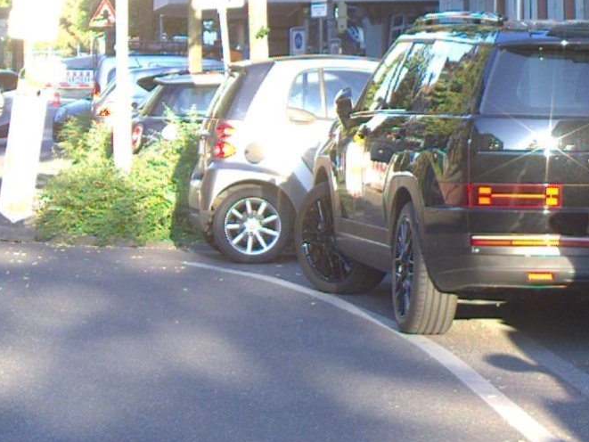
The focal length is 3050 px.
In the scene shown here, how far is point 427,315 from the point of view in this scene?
1693 centimetres

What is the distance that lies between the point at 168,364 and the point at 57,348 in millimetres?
1068

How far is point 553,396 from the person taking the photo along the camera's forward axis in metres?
14.1

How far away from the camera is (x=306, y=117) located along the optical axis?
75.2ft

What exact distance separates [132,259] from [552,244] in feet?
27.2

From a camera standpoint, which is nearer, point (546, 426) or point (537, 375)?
point (546, 426)

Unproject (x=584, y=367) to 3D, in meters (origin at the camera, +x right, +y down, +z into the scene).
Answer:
(1.46, 0.73, 15.54)

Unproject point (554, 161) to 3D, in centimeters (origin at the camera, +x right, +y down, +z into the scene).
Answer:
(131, -30, 1553)

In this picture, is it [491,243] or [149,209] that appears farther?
[149,209]

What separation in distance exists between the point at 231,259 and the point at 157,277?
248 centimetres

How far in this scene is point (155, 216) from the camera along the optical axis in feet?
84.1

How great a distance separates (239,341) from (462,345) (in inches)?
47.7

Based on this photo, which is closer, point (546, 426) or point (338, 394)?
point (546, 426)

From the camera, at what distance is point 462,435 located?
41.7 ft

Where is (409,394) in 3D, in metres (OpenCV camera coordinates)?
(0.53, 0.80, 14.21)

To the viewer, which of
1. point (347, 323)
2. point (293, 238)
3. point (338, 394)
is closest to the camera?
point (338, 394)

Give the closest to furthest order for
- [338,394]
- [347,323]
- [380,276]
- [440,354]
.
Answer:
[338,394] → [440,354] → [347,323] → [380,276]

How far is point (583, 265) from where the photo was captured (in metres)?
15.8

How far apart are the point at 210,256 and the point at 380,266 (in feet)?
17.3

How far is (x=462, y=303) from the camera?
16.4 meters

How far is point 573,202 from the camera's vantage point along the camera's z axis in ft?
51.7

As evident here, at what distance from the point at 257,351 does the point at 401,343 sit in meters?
0.91

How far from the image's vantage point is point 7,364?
50.3ft
